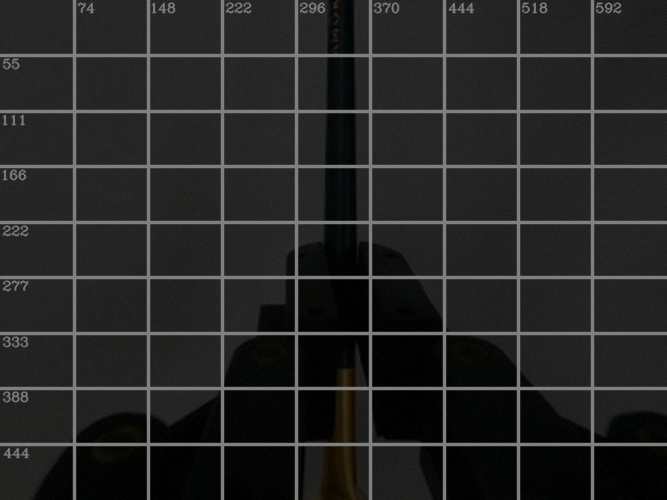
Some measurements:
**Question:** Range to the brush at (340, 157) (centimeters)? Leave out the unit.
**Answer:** 9.4

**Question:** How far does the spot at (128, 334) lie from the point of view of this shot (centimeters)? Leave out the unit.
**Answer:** 15.2

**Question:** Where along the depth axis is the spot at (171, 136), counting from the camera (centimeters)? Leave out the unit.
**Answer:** 16.0

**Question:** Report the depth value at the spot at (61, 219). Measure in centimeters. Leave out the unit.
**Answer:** 15.1

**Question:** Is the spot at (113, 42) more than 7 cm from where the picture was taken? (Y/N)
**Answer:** Y

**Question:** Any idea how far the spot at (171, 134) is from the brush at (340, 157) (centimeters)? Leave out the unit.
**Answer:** 9.2

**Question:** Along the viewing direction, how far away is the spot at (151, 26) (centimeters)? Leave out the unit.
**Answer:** 16.2

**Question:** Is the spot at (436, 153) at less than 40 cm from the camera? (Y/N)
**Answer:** Y

